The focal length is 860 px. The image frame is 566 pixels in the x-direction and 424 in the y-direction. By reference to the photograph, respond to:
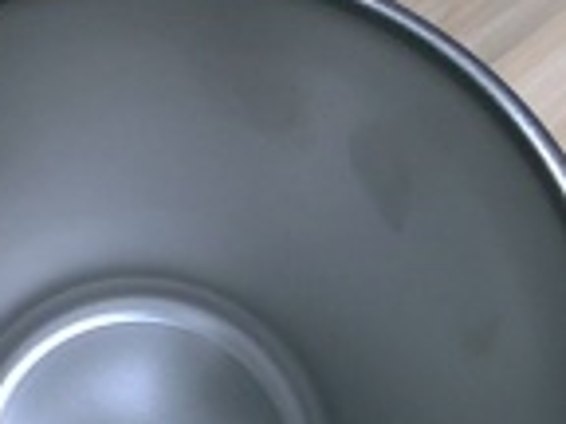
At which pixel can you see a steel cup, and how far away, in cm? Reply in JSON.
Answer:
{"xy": [178, 319], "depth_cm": 12.1}

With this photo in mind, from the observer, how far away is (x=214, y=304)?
0.401ft

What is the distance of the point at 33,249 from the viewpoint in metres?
0.109

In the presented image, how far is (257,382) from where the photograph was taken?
11.9 centimetres

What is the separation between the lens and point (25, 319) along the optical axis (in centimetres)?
11.3

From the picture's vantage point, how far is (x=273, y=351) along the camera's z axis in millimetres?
120
